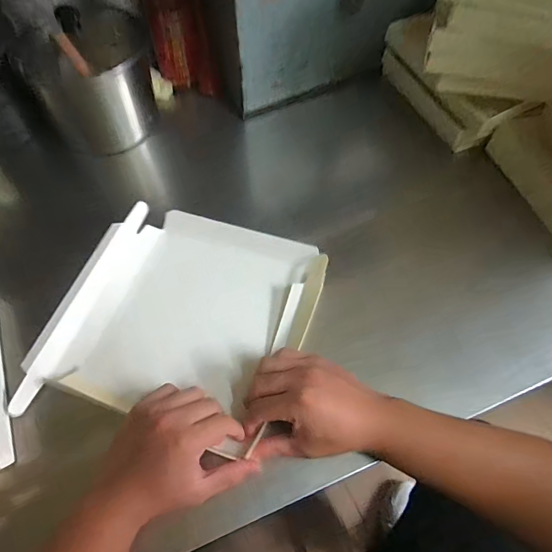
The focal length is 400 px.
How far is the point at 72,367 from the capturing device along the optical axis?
0.451 meters

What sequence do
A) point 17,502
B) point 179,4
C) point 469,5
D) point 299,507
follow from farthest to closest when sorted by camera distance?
point 299,507, point 179,4, point 469,5, point 17,502

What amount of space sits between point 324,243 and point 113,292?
49.6 cm

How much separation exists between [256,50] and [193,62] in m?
0.144

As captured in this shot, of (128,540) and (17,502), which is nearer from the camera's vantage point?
(128,540)

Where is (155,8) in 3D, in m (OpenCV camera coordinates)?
(-0.182, -0.400, 0.628)

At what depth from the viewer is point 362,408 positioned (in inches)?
14.62

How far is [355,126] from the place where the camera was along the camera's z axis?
766mm

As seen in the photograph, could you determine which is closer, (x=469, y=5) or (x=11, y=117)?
(x=469, y=5)

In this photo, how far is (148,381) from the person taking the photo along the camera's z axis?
0.438 metres

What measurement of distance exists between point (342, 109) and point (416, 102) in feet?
0.411

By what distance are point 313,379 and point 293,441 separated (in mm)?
70

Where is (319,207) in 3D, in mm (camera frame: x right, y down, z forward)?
(89, -140, 859)

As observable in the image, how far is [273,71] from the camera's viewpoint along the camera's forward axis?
64.1 cm

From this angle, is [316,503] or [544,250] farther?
[316,503]

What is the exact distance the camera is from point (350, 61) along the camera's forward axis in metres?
0.685

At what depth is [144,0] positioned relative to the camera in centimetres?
62.5

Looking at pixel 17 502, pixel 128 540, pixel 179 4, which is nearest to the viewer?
pixel 128 540

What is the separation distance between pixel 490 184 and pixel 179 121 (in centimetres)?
54.1

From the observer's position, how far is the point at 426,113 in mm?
673

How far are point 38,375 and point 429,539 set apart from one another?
2.032 ft

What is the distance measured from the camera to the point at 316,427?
0.360m

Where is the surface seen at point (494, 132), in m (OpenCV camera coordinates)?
(0.305, -0.200, 0.604)
